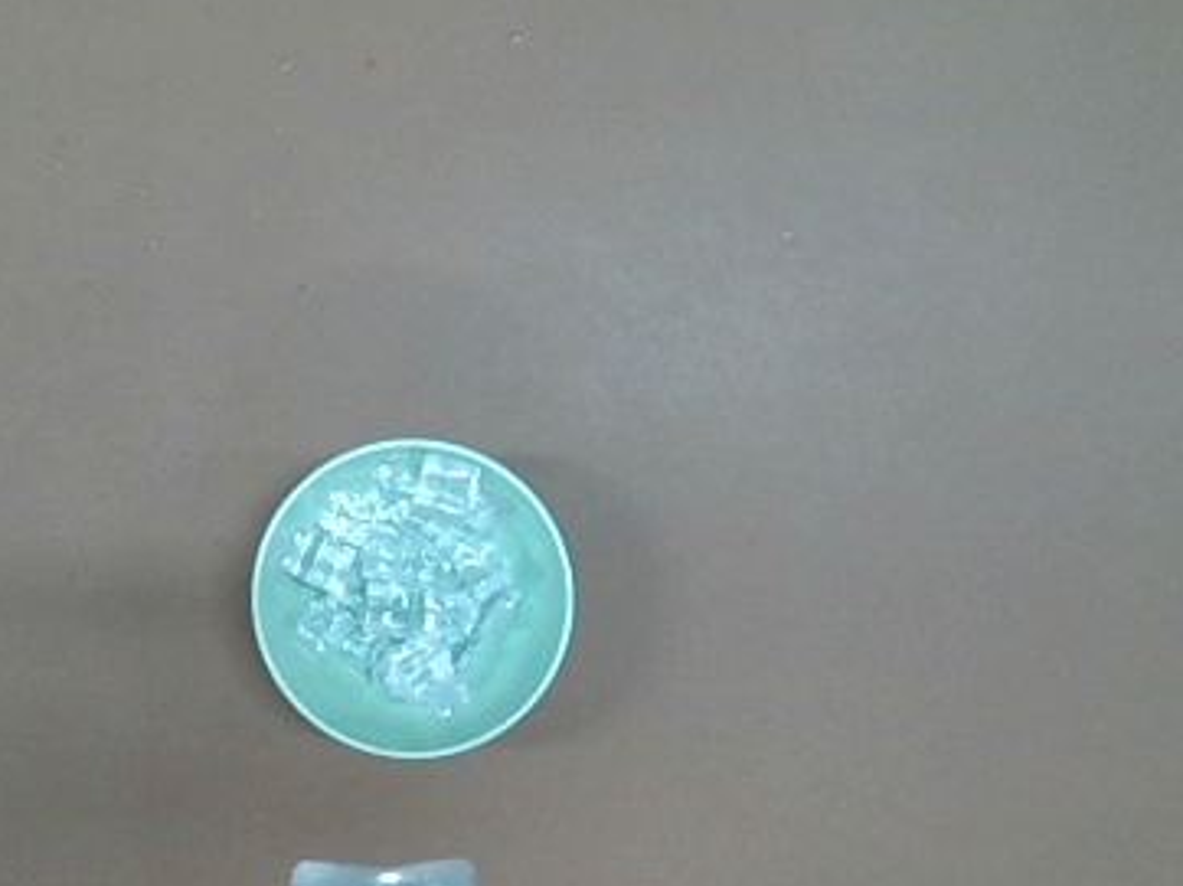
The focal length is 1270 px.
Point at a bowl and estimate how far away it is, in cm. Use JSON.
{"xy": [524, 645], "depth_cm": 55.2}
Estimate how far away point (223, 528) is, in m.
0.580
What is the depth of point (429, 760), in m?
0.592
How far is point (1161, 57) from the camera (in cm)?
54.2
